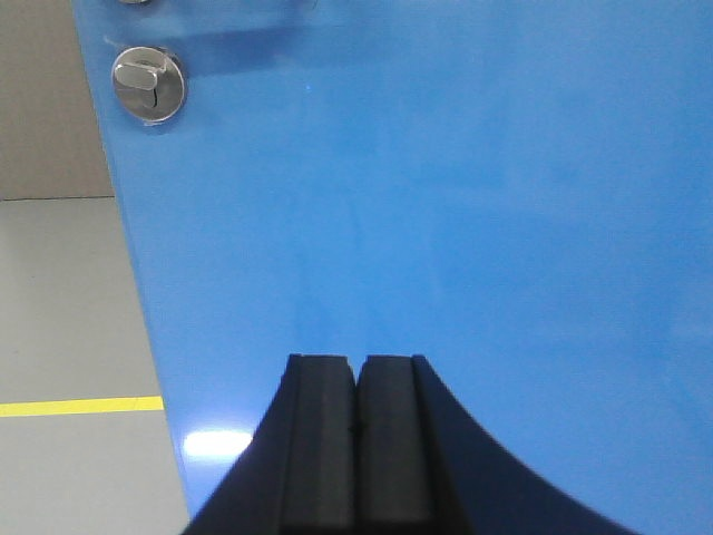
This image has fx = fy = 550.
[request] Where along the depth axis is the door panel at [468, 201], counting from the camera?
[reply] 44 cm
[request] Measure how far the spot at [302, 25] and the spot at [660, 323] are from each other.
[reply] 39 cm
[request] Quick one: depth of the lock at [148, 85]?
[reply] 39 cm
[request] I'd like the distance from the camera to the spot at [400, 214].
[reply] 44 cm
